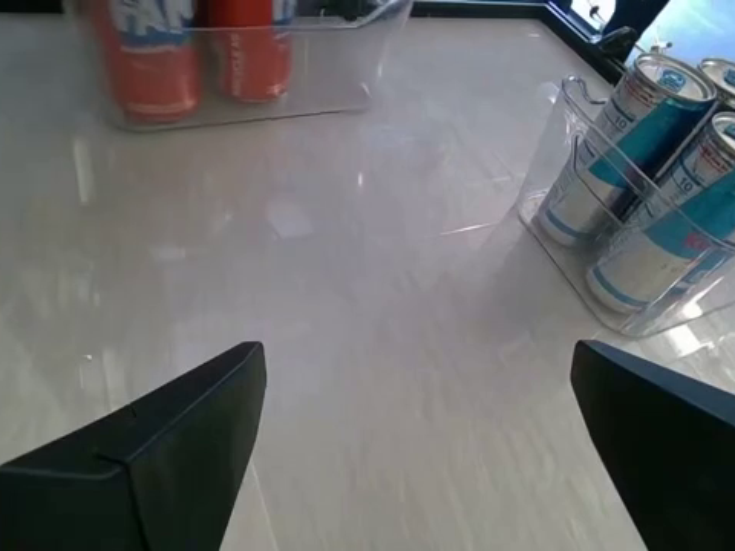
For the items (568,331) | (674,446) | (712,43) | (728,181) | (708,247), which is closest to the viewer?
(674,446)

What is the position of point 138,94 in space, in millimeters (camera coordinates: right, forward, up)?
(-169, 368, 134)

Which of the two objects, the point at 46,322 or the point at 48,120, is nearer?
the point at 46,322

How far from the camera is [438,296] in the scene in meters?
0.34

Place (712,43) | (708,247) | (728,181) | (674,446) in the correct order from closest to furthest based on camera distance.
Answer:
(674,446)
(728,181)
(708,247)
(712,43)

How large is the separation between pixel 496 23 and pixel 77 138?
1.690 feet

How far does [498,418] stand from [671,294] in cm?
15.0

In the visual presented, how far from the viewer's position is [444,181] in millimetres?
413

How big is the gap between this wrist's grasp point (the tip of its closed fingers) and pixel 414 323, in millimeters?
210

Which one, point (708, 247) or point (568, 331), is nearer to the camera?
point (708, 247)

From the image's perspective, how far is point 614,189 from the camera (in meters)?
0.33

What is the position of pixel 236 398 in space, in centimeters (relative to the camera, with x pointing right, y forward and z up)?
(-2.4, 9.0, -2.2)

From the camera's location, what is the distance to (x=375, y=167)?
0.41 m

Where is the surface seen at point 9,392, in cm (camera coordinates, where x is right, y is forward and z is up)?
(-17.7, 24.7, -5.8)

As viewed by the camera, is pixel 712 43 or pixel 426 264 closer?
pixel 426 264

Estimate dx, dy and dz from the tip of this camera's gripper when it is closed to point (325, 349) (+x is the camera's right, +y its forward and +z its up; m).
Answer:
(-0.037, 0.185, -0.025)

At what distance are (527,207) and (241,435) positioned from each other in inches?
14.26

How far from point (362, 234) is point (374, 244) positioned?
0.01m

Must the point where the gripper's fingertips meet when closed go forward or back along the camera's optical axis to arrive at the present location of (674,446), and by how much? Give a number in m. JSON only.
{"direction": "back", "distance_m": 0.035}

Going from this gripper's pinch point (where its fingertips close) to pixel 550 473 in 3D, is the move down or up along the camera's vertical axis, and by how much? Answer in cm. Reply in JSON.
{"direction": "down", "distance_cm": 9.1}

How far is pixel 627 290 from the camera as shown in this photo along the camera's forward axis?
0.33 m

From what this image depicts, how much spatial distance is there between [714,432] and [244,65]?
39.5cm

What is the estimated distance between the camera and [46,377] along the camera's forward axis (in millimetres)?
255

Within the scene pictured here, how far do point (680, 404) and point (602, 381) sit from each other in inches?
0.80

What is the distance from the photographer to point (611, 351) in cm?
9.7

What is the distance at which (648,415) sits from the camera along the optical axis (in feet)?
0.26

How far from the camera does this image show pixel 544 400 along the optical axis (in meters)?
0.30
